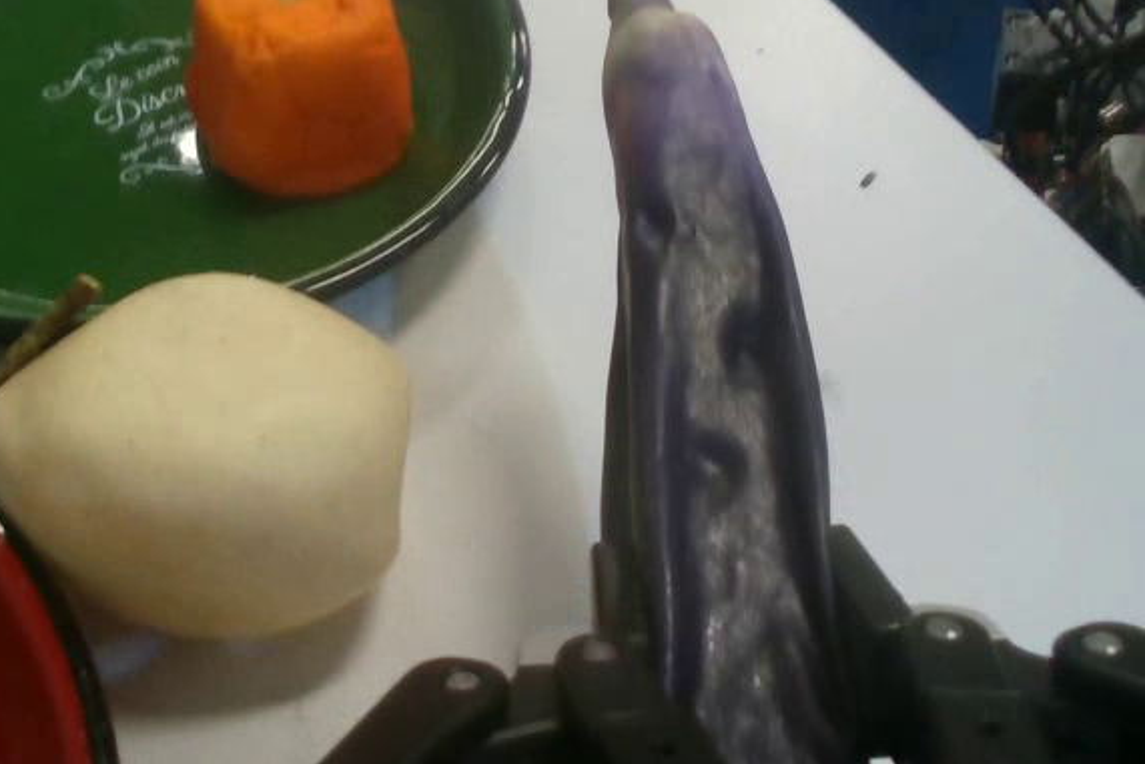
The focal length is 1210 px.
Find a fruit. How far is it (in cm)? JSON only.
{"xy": [193, 450], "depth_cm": 22.8}
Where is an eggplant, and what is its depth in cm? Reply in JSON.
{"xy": [714, 424], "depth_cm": 17.5}
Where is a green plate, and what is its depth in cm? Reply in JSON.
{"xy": [462, 143], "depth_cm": 34.1}
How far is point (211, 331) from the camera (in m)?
0.245
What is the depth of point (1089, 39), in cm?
67.2
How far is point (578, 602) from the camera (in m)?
0.283
